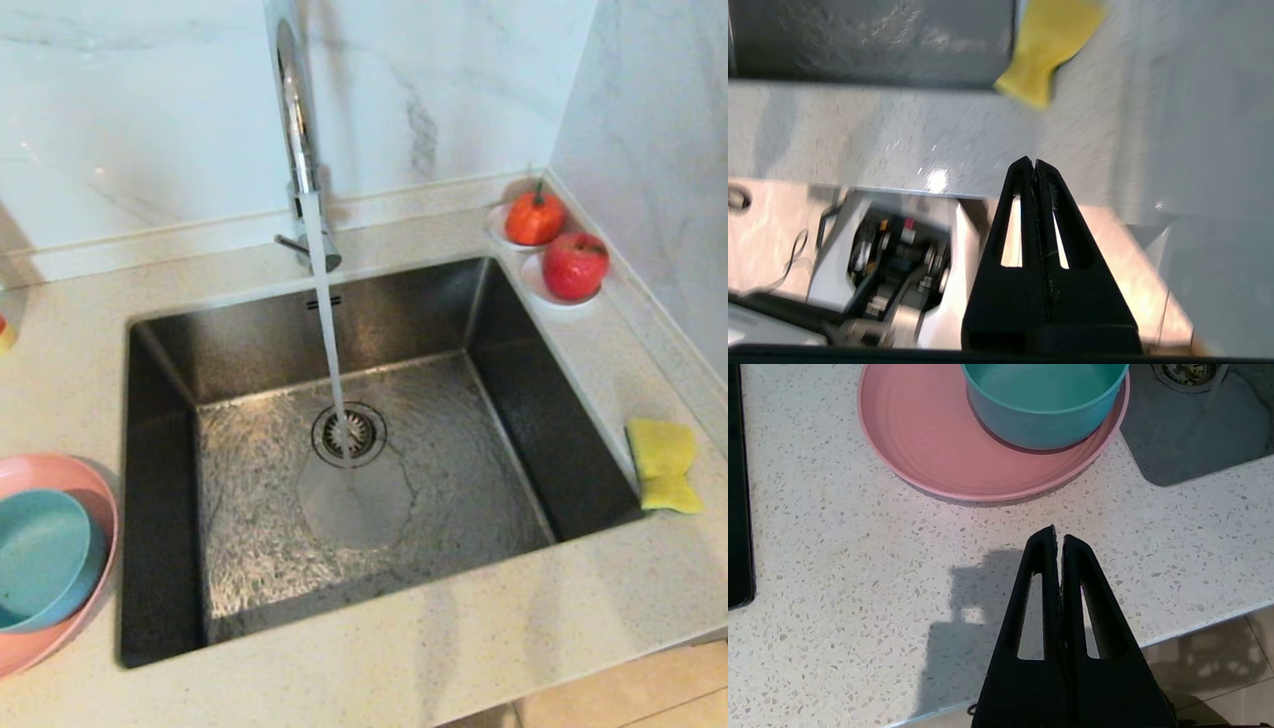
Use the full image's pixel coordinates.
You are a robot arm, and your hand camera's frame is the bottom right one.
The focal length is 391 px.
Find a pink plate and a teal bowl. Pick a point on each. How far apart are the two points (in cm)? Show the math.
Pink plate: at (919, 422), depth ≈ 29.4 cm
Teal bowl: at (1047, 389), depth ≈ 30.0 cm
Offset in the image plane ≈ 10.0 cm
Depth offset = 30.0 - 29.4 = 0.6 cm
Straight-line distance = √(offset in the image plane² + depth offset²) = √(10.0² + 0.6²) = 10.0 cm
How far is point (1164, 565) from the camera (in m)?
0.252
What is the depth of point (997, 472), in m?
0.281
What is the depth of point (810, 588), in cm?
26.5
